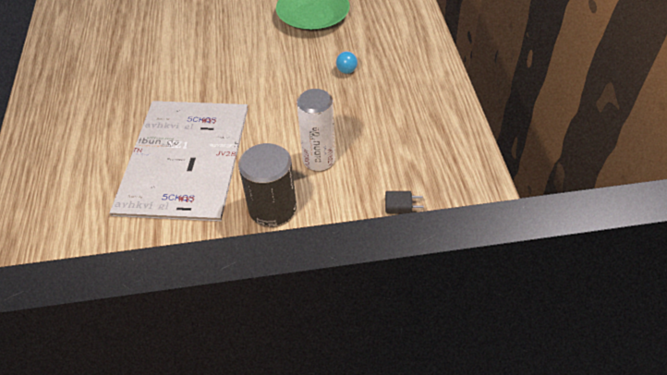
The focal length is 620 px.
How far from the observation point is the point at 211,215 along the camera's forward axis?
941mm

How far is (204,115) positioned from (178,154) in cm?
9.5

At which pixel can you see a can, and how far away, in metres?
[268,184], 0.856 metres

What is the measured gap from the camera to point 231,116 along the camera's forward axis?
107.6 cm

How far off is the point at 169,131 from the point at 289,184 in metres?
0.287

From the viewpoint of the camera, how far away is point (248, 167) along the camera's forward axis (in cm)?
86.5

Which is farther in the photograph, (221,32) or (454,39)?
(454,39)

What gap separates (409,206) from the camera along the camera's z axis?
0.930 m

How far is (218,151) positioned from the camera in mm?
1024

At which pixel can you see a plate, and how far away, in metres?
(312, 6), 1.284 metres

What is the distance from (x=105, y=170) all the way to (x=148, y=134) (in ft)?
0.301

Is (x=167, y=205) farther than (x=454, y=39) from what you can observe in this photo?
No

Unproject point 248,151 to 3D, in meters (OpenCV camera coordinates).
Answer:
(-0.119, -0.052, 0.885)

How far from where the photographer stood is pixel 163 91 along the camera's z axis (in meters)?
1.135

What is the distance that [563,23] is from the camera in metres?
1.301

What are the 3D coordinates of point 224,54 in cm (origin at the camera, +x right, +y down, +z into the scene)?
(-20.9, -25.3, 119.8)

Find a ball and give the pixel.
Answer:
(346, 62)

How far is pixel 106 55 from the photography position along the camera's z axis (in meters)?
1.205

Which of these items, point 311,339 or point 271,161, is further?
point 271,161

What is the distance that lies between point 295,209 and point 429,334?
0.661 metres

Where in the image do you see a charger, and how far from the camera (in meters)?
[400,201], 0.935 meters
